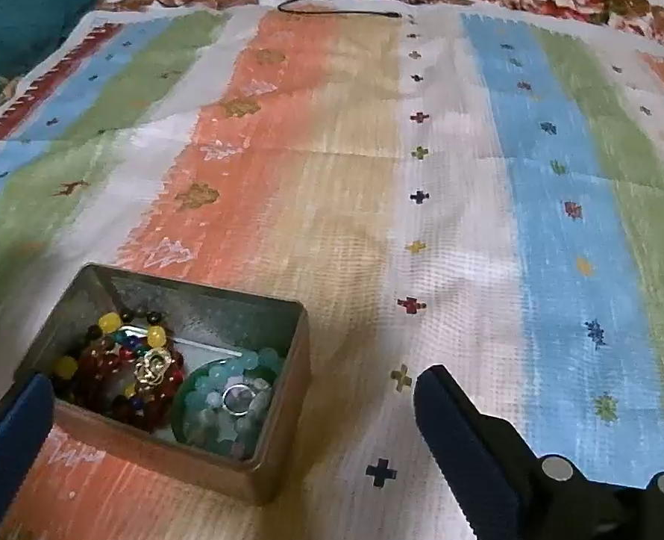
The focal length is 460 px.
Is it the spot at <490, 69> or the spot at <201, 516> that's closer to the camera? the spot at <201, 516>
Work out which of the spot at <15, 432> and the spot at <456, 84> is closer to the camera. the spot at <15, 432>
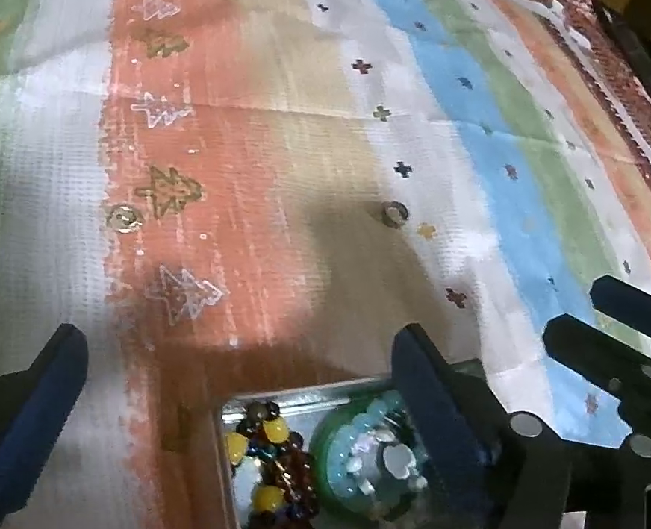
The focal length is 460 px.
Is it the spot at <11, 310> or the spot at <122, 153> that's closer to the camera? the spot at <11, 310>
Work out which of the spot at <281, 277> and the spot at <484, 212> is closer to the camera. the spot at <281, 277>
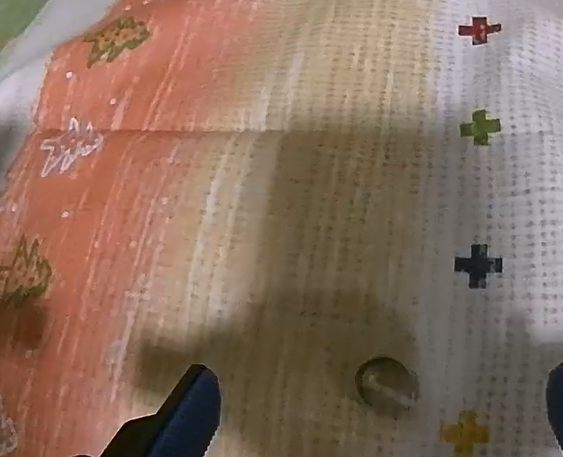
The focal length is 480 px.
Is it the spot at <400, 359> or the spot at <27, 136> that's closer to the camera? the spot at <400, 359>
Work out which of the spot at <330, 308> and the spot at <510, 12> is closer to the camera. the spot at <330, 308>
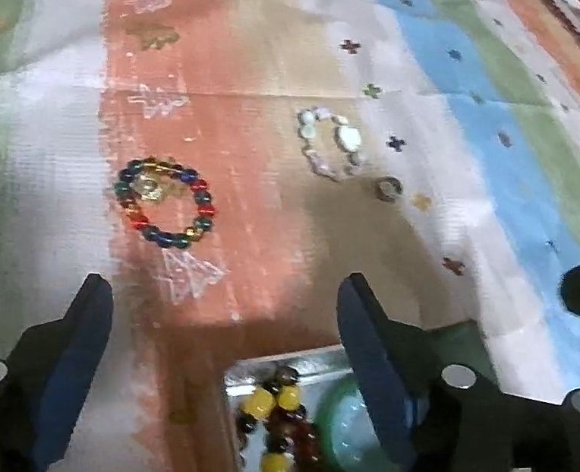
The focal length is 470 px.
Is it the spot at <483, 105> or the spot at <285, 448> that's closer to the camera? the spot at <285, 448>
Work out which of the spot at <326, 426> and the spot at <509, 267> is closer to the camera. the spot at <326, 426>
